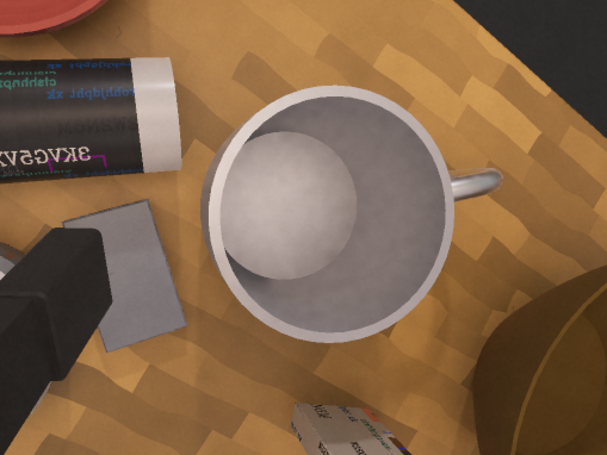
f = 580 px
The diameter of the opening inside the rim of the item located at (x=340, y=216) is 8.5cm.
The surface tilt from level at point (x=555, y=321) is 76°.
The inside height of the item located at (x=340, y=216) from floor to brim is 8.3cm.
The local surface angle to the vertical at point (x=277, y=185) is 90°.
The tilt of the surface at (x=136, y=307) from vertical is 90°.
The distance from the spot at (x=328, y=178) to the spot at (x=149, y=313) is 10.7cm.
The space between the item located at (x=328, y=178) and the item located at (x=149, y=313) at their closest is 2.0cm.
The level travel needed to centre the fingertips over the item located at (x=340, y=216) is 2.1cm.
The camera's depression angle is 75°.
